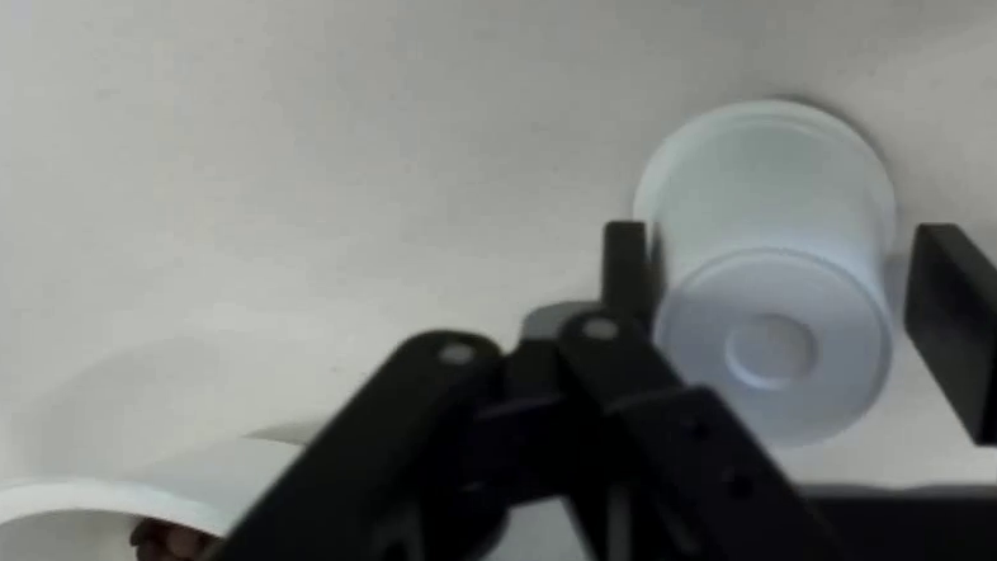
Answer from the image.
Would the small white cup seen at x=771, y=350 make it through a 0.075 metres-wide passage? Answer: yes
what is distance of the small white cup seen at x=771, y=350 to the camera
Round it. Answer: It's roughly 14 centimetres from the lens.
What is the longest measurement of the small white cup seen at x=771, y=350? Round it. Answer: Approximately 6 centimetres.
